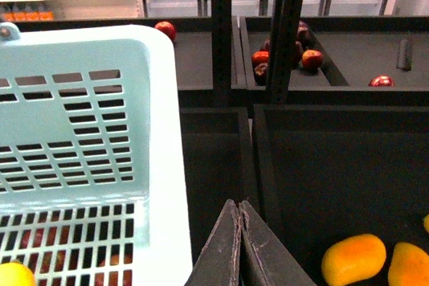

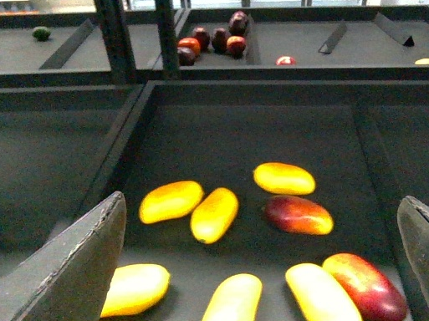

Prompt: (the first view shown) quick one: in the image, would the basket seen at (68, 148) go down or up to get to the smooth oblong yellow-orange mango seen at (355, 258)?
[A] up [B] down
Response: [B]

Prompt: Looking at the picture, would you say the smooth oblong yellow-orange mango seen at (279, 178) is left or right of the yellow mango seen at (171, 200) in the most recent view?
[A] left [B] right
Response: [B]

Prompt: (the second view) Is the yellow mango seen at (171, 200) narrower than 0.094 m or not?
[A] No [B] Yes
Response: [B]

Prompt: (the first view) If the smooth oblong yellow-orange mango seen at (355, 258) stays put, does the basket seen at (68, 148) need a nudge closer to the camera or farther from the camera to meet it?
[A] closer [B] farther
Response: [B]

